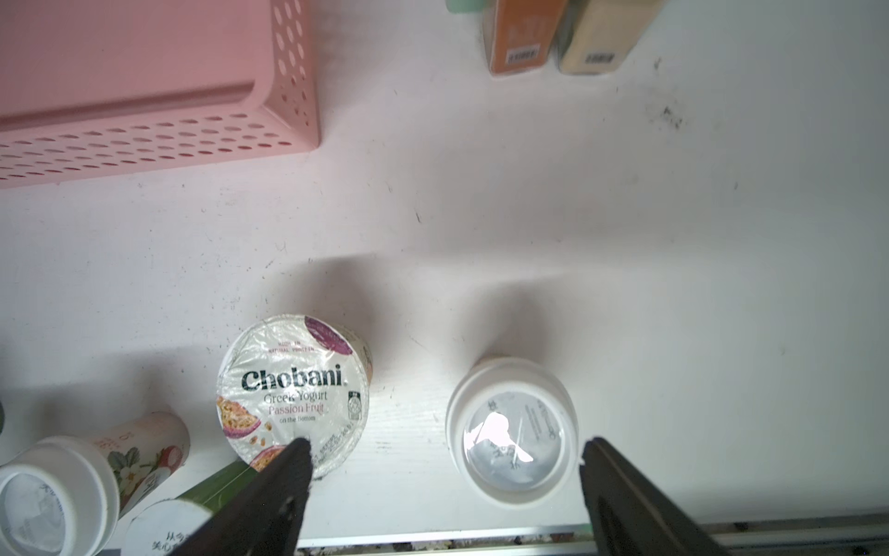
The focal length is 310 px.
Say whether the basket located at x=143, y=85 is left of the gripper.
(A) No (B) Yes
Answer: B
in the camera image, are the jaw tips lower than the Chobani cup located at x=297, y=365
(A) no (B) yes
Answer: B
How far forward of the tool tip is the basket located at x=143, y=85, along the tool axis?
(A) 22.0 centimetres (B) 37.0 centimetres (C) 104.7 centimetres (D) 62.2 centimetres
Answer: A
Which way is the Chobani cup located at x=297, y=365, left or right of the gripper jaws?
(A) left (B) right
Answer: A
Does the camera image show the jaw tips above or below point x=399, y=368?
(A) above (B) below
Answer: B
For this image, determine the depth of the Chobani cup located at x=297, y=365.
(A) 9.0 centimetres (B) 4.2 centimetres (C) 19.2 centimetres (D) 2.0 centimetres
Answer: C
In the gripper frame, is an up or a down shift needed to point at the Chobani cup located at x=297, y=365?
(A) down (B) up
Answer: A
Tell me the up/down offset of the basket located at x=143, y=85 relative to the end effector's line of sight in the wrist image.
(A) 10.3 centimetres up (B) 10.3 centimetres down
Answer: A
